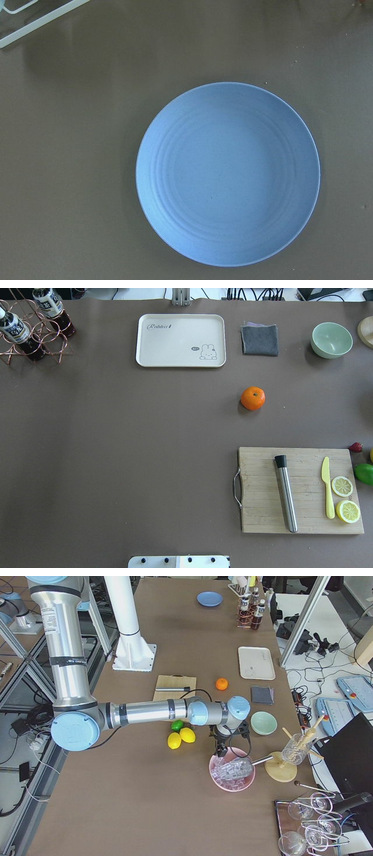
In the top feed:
Width across the periwinkle plate at (227, 175), please.
[A] 911 mm [B] 229 mm [C] 115 mm [D] 457 mm
[B]
Give me the range from the camera to the periwinkle plate at (227, 175).
[A] 357 mm [B] 175 mm
[A]
